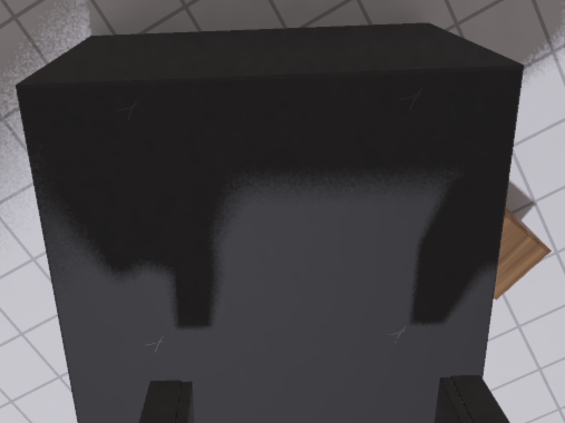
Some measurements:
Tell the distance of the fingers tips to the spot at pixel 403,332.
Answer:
0.045 m.
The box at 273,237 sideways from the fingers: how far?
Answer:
0.007 m to the left.
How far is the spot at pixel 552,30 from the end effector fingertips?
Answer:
0.158 m.
